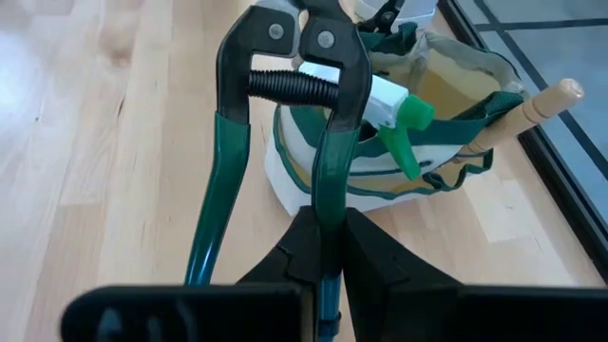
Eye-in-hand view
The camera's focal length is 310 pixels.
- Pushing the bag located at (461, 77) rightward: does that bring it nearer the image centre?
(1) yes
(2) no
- 2
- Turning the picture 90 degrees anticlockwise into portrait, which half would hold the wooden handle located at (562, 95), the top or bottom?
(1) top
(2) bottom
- 1
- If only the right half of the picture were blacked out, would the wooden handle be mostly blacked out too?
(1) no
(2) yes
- 2
